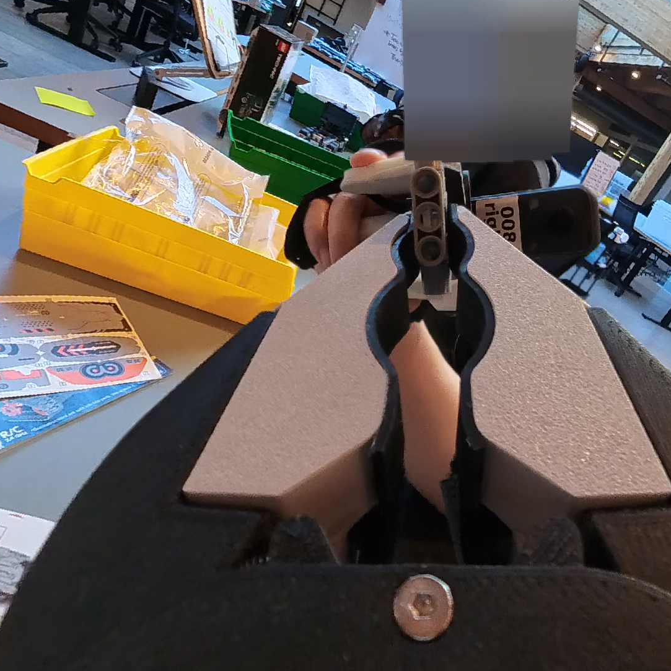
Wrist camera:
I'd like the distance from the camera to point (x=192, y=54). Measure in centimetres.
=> 497.3 cm from the camera.
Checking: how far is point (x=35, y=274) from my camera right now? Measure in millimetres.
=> Depth: 582 mm.
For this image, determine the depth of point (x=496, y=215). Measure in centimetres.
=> That's 30.6 cm.
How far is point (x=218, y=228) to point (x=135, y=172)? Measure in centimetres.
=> About 11.2 cm apart.
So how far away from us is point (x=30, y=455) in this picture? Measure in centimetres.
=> Point (x=30, y=455) sits about 42.7 cm away.
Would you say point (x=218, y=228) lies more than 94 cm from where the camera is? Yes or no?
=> no
